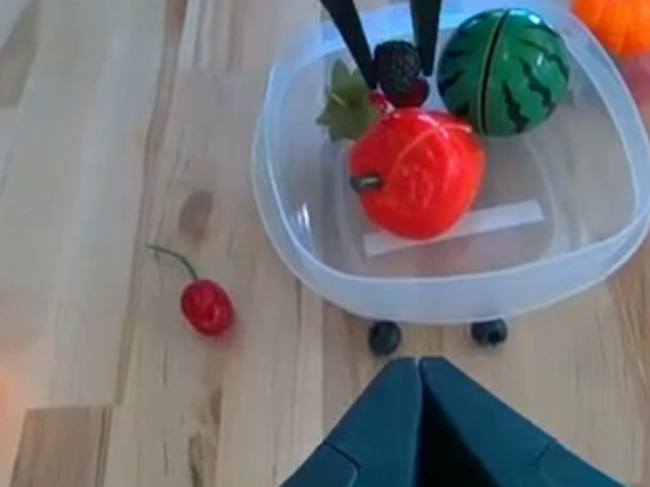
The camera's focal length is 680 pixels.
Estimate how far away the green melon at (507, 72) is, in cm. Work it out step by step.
True span: about 6.1 cm
Endpoints: (452, 33), (554, 106)
Span in the image = sqrt((554 - 452)^2 + (106 - 33)^2) = 125 px
Depth = focal length * true span / span in the image = 680 * 6.1 / 125 = 33.2 cm
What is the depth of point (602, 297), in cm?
31.0
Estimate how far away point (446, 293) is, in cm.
31.6
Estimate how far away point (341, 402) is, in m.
0.291
